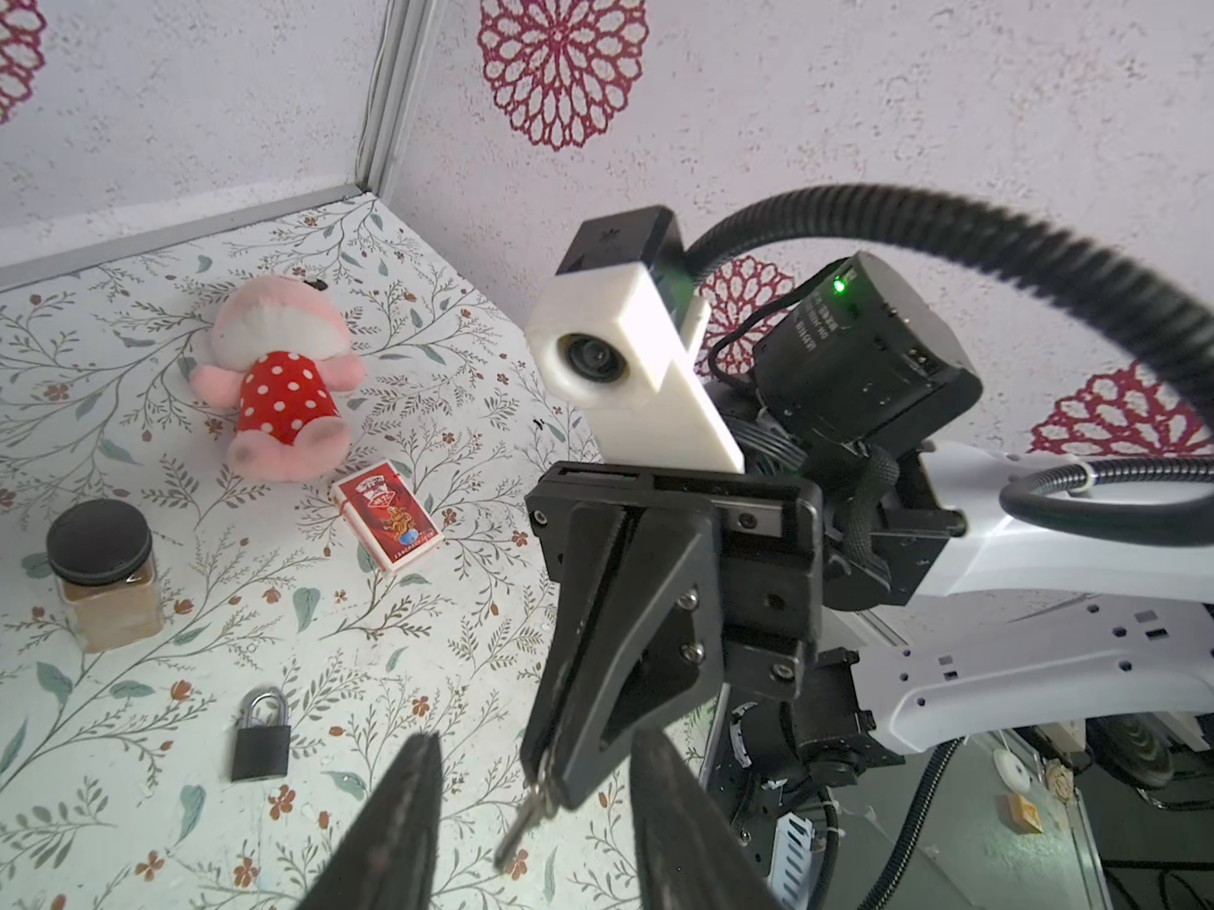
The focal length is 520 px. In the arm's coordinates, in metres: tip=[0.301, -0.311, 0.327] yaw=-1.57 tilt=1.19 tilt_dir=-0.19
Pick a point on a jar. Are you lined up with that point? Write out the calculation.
Jar: pixel (102, 572)
Where the gripper would land if it went straight down: (302, 872)
Error right in the picture: about -0.139 m
Error up in the picture: about 0.110 m
Picture right, in the arm's axes = (cos(yaw), sin(yaw)) = (cos(-1.57), sin(-1.57)) = (0.001, -1.000)
Picture up, in the arm's axes = (-sin(yaw), cos(yaw)) = (1.000, 0.001)
Move = error right * picture right + error up * picture up = -0.139 * (0.001, -1.000) + 0.110 * (1.000, 0.001) = (0.110, 0.139) m
Goal = tip + move = (0.301, -0.311) + (0.110, 0.139) = (0.411, -0.172) m
Distance to move = sqrt(0.110^2 + 0.139^2) = 0.177 m
Lined up (within 0.02 m)? 0.177 >= 0.02, so no
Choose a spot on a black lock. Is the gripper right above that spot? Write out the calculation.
Black lock: pixel (261, 735)
Where the gripper would land if it went straight down: (302, 872)
Error right in the picture: about -0.044 m
Error up in the picture: about 0.066 m
Picture right, in the arm's axes = (cos(yaw), sin(yaw)) = (cos(-1.57), sin(-1.57)) = (0.001, -1.000)
Picture up, in the arm's axes = (-sin(yaw), cos(yaw)) = (1.000, 0.001)
Move = error right * picture right + error up * picture up = -0.044 * (0.001, -1.000) + 0.066 * (1.000, 0.001) = (0.066, 0.044) m
Goal = tip + move = (0.301, -0.311) + (0.066, 0.044) = (0.367, -0.267) m
Distance to move = sqrt(0.066^2 + 0.044^2) = 0.079 m
Lined up (within 0.02 m)? 0.079 >= 0.02, so no
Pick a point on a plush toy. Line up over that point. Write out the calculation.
Plush toy: pixel (279, 378)
Where the gripper would land if it went straight down: (302, 872)
Error right in the picture: about -0.104 m
Error up in the picture: about 0.300 m
Picture right, in the arm's axes = (cos(yaw), sin(yaw)) = (cos(-1.57), sin(-1.57)) = (0.001, -1.000)
Picture up, in the arm's axes = (-sin(yaw), cos(yaw)) = (1.000, 0.001)
Move = error right * picture right + error up * picture up = -0.104 * (0.001, -1.000) + 0.300 * (1.000, 0.001) = (0.300, 0.104) m
Goal = tip + move = (0.301, -0.311) + (0.300, 0.104) = (0.601, -0.207) m
Distance to move = sqrt(0.300^2 + 0.104^2) = 0.318 m
Lined up before moving (within 0.02 m)? 0.318 >= 0.02, so no
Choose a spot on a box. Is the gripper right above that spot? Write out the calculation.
Box: pixel (387, 524)
Where the gripper would land if it went straight down: (302, 872)
Error right in the picture: about 0.008 m
Error up in the picture: about 0.227 m
Picture right, in the arm's axes = (cos(yaw), sin(yaw)) = (cos(-1.57), sin(-1.57)) = (0.001, -1.000)
Picture up, in the arm's axes = (-sin(yaw), cos(yaw)) = (1.000, 0.001)
Move = error right * picture right + error up * picture up = 0.008 * (0.001, -1.000) + 0.227 * (1.000, 0.001) = (0.227, -0.008) m
Goal = tip + move = (0.301, -0.311) + (0.227, -0.008) = (0.528, -0.319) m
Distance to move = sqrt(0.227^2 + (-0.008)^2) = 0.227 m
Lined up (within 0.02 m)? 0.227 >= 0.02, so no
